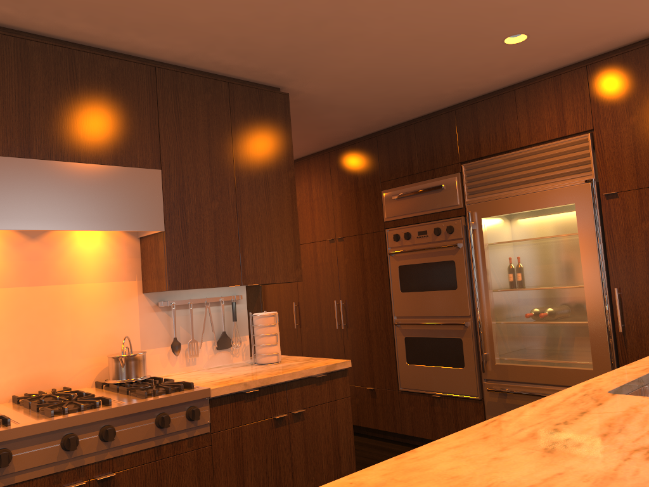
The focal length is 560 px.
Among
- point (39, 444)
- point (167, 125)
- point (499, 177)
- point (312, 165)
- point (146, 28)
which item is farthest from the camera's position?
point (312, 165)

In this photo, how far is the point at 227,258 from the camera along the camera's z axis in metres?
3.10

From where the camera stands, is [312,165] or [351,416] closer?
[351,416]

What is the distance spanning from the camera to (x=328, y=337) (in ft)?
16.9

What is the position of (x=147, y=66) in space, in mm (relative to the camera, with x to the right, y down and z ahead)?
(-911, -911, 2901)

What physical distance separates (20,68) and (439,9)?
1.93m

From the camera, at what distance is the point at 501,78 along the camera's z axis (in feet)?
12.0

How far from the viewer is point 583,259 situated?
11.2 ft

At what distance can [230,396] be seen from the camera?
2.63 m

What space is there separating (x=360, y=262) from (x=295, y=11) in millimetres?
2626

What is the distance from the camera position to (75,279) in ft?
9.33

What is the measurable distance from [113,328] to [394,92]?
231 cm

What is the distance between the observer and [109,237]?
9.78 ft

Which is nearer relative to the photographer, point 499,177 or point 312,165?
point 499,177

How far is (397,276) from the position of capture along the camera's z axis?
178 inches

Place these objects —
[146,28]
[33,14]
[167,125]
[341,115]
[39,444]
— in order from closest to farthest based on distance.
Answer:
[39,444] → [33,14] → [146,28] → [167,125] → [341,115]

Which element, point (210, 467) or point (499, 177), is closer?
point (210, 467)

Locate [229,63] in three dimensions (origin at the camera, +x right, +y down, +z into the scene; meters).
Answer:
(-0.52, -0.99, 3.08)

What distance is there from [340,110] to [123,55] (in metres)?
1.67

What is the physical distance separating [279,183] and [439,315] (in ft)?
5.45

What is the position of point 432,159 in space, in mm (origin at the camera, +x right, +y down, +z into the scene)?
(820, -637, 4262)

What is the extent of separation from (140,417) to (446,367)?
2496 millimetres

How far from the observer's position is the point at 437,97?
13.0 feet
